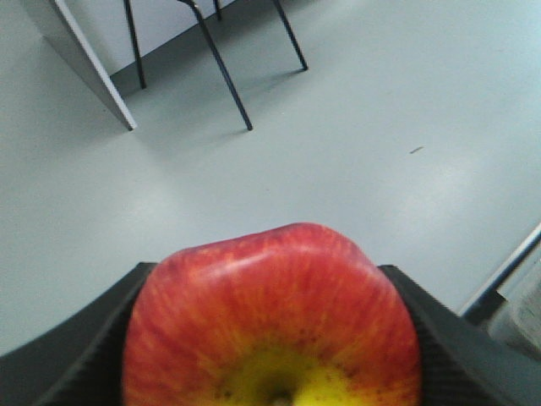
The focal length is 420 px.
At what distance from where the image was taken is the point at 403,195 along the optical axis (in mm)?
1263

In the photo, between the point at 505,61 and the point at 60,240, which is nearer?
the point at 60,240

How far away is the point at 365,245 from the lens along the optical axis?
1191 mm

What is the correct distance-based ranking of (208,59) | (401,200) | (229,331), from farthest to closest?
(208,59), (401,200), (229,331)

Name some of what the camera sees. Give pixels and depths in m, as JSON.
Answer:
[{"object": "glossy red apple", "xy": [270, 314], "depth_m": 0.082}]

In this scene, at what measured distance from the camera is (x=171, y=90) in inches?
62.74

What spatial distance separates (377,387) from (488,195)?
1311 millimetres

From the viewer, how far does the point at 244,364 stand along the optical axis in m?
0.081

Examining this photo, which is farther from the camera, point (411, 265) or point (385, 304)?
point (411, 265)

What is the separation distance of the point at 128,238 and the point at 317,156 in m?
0.649

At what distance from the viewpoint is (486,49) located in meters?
1.547

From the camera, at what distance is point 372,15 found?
1699mm

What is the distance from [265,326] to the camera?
82 mm

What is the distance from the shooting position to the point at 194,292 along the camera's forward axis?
8.2cm

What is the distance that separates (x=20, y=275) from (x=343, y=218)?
0.984m

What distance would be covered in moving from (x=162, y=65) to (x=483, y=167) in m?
1.223

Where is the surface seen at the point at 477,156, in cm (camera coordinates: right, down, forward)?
(64.6, -10.1, 131.3)

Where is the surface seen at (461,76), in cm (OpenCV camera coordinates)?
(67.9, -39.6, 149.0)
